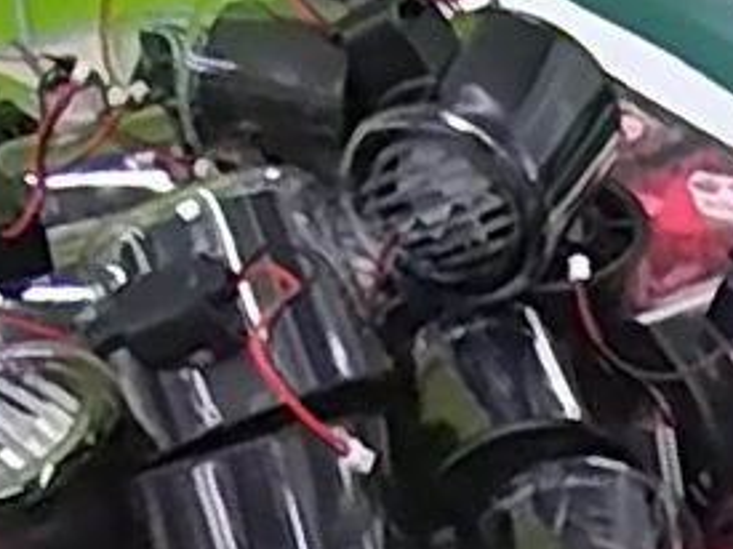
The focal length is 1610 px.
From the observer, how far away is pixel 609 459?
14.79 inches

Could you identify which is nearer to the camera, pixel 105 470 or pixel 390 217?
pixel 105 470

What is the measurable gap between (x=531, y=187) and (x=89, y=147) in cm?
15.0

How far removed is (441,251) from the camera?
0.398 meters

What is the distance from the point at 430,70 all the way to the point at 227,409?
0.098 metres

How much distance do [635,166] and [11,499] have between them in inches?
10.66

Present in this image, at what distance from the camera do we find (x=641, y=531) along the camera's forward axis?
362 millimetres

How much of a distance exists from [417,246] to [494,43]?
57 millimetres

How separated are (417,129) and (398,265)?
38 mm

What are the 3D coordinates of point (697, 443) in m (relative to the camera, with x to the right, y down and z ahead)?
(0.081, 0.041, 0.395)

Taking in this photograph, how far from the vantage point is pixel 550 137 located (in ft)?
1.308

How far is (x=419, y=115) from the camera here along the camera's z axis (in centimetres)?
38.6

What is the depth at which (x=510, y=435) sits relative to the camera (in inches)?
14.54

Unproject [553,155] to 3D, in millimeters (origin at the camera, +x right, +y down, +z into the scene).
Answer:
(46, -29, 396)

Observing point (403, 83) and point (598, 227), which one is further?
point (598, 227)

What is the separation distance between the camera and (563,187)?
0.396 meters

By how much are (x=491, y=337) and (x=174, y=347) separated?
0.101 metres

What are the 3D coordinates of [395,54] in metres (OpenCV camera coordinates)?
(0.007, -0.053, 0.387)

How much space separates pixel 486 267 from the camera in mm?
394

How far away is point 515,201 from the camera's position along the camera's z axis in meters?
0.382

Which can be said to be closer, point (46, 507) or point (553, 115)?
point (46, 507)
